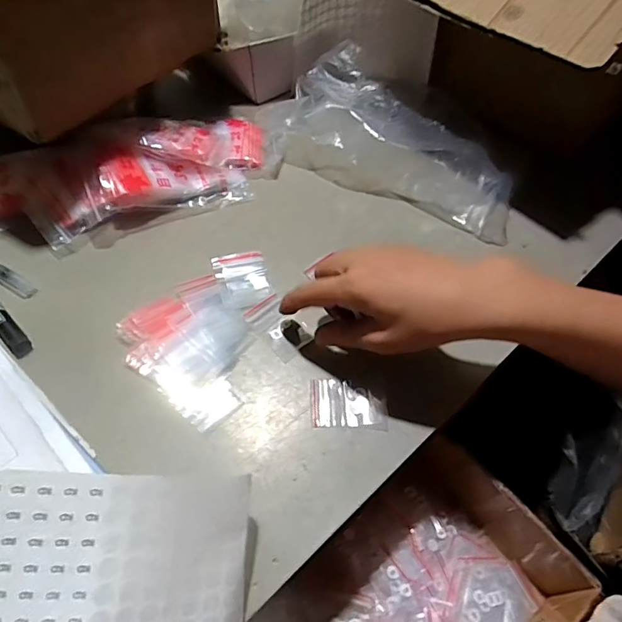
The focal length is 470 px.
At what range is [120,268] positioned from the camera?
0.444m

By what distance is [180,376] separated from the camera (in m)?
0.372

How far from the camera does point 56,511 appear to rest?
0.778ft

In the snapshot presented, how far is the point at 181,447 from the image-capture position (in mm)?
348

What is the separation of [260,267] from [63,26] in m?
0.248

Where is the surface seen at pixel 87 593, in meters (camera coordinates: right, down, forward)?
(-0.111, 0.141, 0.236)

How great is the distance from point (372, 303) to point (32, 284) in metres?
0.308

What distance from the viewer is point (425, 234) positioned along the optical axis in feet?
1.603

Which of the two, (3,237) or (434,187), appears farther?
(434,187)

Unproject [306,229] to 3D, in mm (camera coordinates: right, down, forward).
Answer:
(-4, -84, 488)

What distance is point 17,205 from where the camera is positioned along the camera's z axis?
449mm

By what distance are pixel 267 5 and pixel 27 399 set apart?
48.7 centimetres

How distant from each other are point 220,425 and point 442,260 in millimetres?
204

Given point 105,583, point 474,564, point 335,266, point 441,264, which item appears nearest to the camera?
point 105,583

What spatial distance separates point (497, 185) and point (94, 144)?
0.415 metres

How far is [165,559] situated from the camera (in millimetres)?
255

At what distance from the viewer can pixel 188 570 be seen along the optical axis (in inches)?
10.33

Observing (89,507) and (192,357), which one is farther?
(192,357)

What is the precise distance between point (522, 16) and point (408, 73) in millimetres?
196

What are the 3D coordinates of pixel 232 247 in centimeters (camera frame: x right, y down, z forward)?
(-7.8, -6.3, 47.0)

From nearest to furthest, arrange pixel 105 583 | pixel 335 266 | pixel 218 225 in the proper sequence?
pixel 105 583
pixel 335 266
pixel 218 225

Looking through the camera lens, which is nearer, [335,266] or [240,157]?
[335,266]

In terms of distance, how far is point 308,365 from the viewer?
15.48 inches
